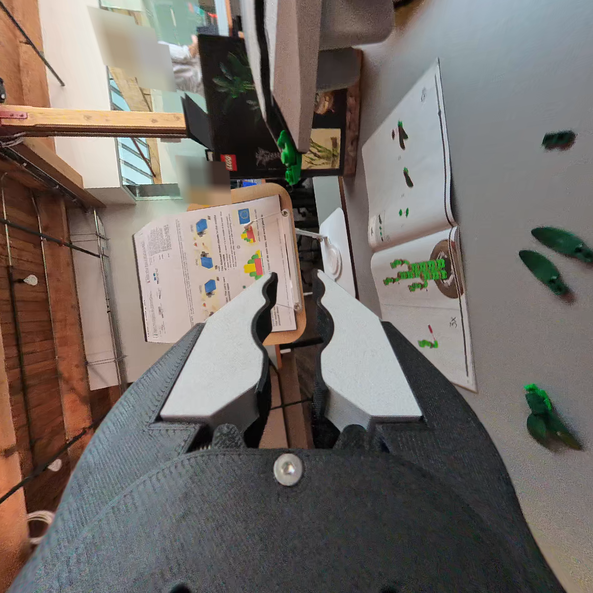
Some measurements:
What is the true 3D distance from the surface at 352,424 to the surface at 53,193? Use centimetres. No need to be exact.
514 centimetres
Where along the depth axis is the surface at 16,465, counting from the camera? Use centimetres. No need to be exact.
233 centimetres
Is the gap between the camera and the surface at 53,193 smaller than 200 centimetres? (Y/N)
N
